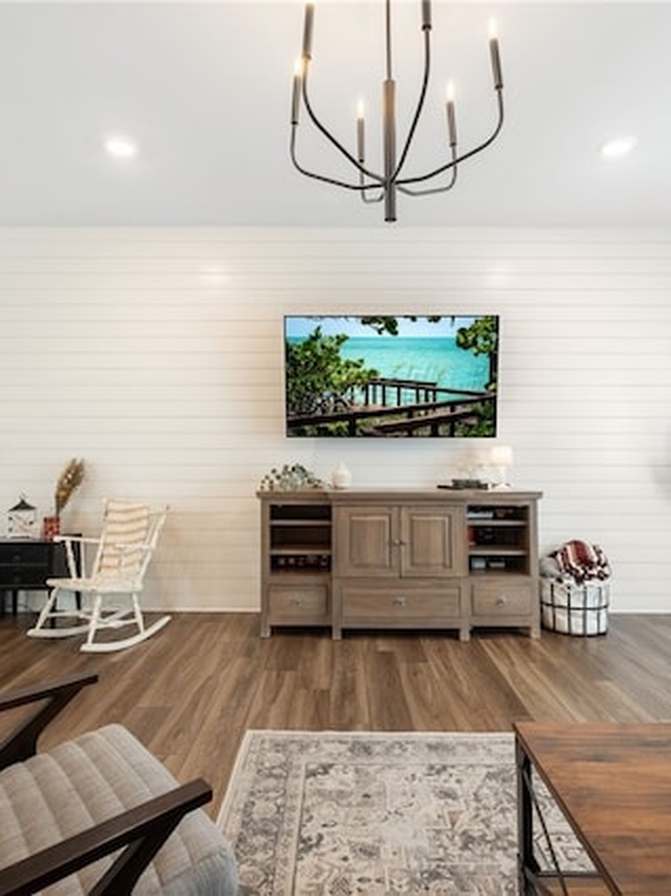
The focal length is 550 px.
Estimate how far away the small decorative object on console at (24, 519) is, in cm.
395.7
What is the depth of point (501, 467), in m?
3.800
